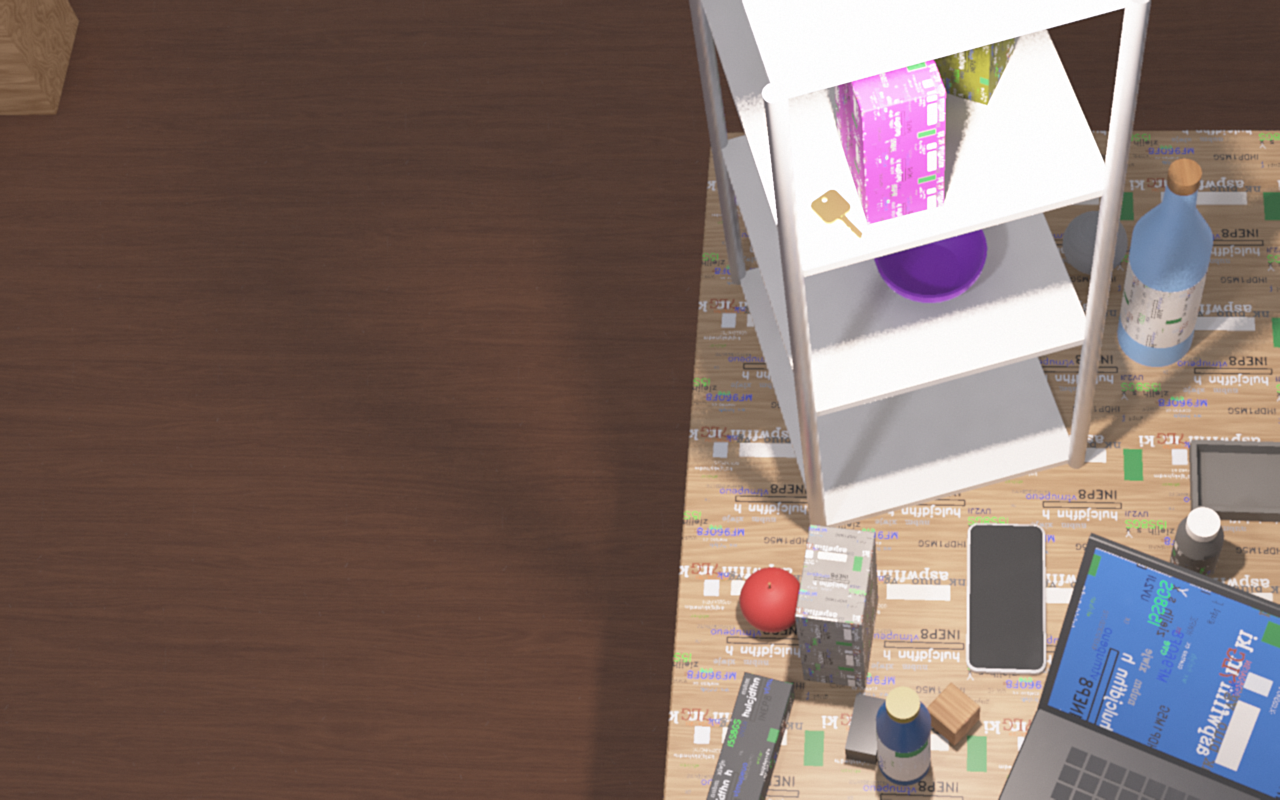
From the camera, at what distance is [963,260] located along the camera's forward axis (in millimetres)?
2026

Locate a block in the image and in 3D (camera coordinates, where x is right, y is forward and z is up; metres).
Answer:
(863, 730), at (0.212, 2.067, -0.313)

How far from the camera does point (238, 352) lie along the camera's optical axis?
339.4 cm

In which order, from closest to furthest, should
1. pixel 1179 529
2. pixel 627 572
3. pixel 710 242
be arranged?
1. pixel 1179 529
2. pixel 710 242
3. pixel 627 572

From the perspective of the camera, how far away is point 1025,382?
88.31 inches

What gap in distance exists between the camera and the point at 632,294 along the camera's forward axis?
3.361 metres

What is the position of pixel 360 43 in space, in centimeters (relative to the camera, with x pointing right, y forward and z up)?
(-46.8, 365.4, 59.7)

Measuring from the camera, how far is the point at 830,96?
6.039ft

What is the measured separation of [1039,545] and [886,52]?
753 millimetres

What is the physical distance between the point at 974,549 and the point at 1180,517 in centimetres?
20.7

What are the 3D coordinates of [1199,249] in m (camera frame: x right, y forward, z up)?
(0.532, 2.073, 0.143)

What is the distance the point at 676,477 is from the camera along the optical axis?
10.514ft

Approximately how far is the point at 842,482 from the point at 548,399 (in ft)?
3.721

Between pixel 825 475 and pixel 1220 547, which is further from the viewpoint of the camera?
pixel 825 475

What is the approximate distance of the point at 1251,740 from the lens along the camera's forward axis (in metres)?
1.981

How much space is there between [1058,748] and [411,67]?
6.406ft

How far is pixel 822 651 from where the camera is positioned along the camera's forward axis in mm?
2052
